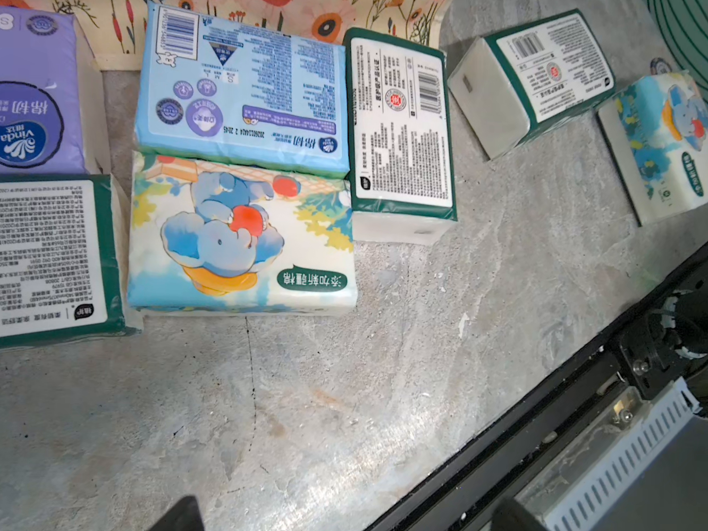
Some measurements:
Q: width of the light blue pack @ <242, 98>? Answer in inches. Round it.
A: 5 inches.
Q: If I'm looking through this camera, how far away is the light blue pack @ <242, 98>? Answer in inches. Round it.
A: 9 inches.
